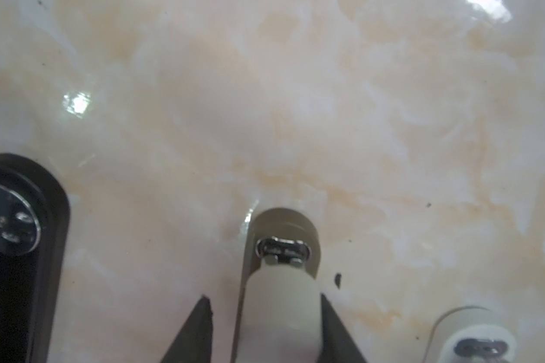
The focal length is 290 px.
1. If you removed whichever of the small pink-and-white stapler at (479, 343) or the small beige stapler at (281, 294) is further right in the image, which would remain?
the small beige stapler
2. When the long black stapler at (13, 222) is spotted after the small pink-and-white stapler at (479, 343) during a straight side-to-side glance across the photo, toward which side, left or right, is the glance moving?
left
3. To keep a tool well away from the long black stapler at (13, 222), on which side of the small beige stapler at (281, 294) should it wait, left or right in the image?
right
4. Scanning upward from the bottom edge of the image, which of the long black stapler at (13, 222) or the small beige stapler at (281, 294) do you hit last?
the long black stapler
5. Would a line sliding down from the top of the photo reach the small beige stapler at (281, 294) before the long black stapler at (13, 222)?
no
